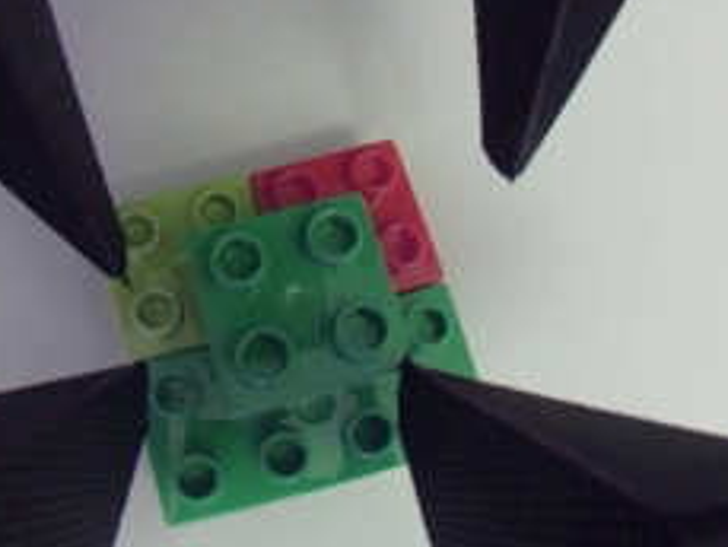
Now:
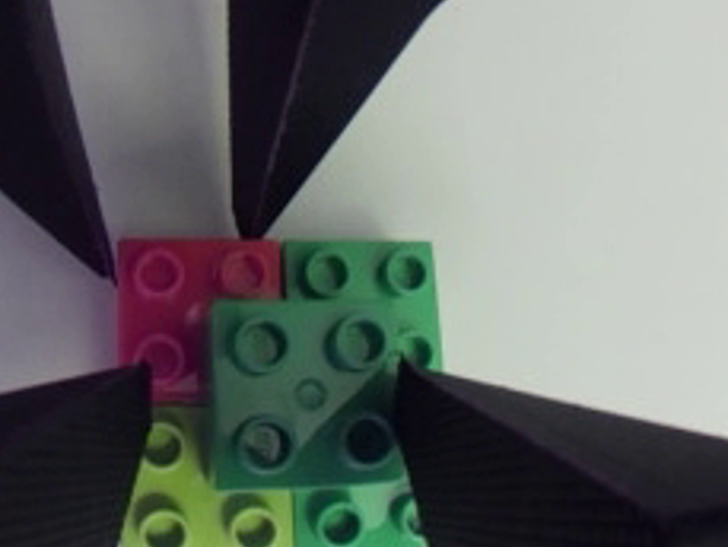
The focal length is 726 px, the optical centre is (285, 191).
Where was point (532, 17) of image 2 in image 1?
hidden
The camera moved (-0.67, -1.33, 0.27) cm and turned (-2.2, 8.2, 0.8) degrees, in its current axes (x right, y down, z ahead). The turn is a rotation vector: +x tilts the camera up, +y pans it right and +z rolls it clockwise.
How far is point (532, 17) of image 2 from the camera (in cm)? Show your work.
Same point in image 1: hidden, so can't triangulate
Estimated depth ≈ 19.8 cm
